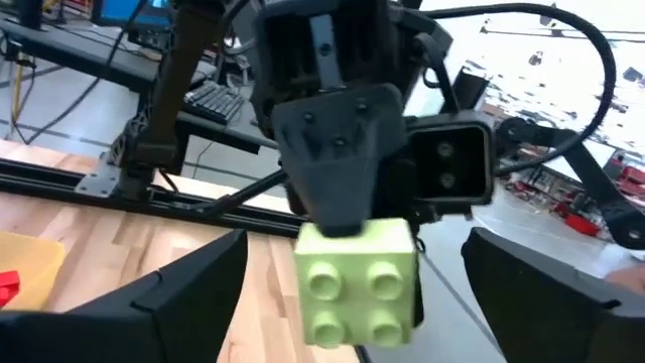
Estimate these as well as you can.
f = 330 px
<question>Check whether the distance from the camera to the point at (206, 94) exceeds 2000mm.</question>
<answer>Nope.</answer>
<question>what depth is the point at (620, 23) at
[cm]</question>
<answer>~377.2cm.</answer>
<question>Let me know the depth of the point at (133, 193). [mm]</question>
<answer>~576mm.</answer>
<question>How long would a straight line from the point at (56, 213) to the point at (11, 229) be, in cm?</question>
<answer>~6.3cm.</answer>
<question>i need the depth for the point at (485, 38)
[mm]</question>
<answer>~4108mm.</answer>
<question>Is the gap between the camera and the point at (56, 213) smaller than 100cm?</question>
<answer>Yep.</answer>
